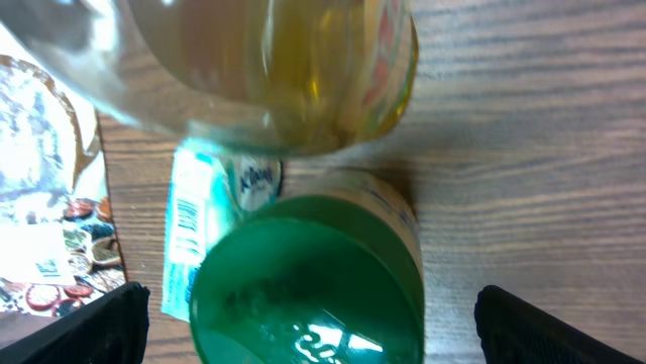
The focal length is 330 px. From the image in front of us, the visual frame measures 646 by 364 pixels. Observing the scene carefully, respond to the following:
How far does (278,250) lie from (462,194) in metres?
0.101

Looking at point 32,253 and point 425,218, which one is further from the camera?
point 32,253

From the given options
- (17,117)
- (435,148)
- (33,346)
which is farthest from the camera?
(17,117)

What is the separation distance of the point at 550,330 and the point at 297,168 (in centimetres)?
12.2

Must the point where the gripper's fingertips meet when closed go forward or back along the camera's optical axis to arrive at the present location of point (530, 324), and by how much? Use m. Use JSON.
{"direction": "back", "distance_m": 0.024}

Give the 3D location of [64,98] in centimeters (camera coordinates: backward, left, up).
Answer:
(-18.4, 14.5, 4.6)

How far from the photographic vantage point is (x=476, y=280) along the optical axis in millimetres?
154

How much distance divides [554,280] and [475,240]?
0.038 metres

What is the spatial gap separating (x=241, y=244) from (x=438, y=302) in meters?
0.117

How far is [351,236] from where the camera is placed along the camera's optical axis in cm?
7.9

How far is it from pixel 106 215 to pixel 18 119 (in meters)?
0.070

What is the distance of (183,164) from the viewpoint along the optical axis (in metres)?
0.123

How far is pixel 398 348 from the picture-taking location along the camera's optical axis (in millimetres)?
80

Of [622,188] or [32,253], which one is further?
[32,253]

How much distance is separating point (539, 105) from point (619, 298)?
9.1cm

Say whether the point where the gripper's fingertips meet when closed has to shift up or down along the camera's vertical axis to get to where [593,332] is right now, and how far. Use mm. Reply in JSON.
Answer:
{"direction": "down", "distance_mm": 33}

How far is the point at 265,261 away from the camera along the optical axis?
8.5 centimetres

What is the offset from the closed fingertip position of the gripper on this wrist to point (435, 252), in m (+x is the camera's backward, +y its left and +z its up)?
(-0.062, -0.056, 0.000)

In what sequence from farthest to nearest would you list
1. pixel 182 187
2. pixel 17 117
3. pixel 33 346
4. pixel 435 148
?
pixel 17 117, pixel 435 148, pixel 182 187, pixel 33 346

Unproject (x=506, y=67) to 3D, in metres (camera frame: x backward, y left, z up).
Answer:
(-0.136, -0.078, 0.047)

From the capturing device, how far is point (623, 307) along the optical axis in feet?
0.462

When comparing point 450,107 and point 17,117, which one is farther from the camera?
point 17,117

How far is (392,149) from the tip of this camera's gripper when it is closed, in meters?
0.084

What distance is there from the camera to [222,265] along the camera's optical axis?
88mm

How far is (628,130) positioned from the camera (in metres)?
0.129

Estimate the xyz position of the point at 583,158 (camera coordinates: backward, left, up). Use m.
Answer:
(-0.135, -0.110, 0.009)

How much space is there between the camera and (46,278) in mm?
197
